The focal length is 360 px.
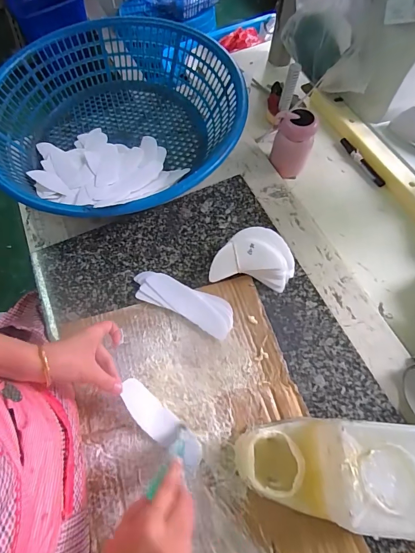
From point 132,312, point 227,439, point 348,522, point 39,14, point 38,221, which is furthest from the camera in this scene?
point 39,14

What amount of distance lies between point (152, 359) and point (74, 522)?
21.7cm

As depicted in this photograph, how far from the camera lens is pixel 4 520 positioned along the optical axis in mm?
270

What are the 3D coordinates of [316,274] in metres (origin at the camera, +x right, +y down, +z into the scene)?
(0.190, -0.010, 0.672)

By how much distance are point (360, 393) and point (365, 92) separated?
598mm

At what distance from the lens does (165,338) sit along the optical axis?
1.929 feet

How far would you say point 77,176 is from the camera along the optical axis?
25.15 inches

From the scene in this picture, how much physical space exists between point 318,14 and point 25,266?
4.438 feet

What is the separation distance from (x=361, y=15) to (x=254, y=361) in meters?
0.730

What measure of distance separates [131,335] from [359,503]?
34.8 cm

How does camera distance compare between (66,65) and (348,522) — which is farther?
(66,65)

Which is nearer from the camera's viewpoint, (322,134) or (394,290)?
(394,290)

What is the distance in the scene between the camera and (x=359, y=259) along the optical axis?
0.705 metres

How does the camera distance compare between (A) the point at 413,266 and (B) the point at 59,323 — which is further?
(A) the point at 413,266

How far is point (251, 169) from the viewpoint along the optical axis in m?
0.741

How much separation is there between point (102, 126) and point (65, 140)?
0.091 meters

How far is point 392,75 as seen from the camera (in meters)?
0.714

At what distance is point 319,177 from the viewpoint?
0.781m

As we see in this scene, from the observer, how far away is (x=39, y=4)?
1.476 meters

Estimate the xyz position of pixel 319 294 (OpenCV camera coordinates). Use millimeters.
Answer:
(184, 25, 642)

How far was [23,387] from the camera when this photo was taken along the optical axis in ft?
1.449

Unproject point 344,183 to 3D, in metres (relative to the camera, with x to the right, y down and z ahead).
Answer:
(0.287, -0.204, 0.780)

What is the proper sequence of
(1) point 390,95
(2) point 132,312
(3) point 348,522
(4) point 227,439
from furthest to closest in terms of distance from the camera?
1. (1) point 390,95
2. (2) point 132,312
3. (4) point 227,439
4. (3) point 348,522
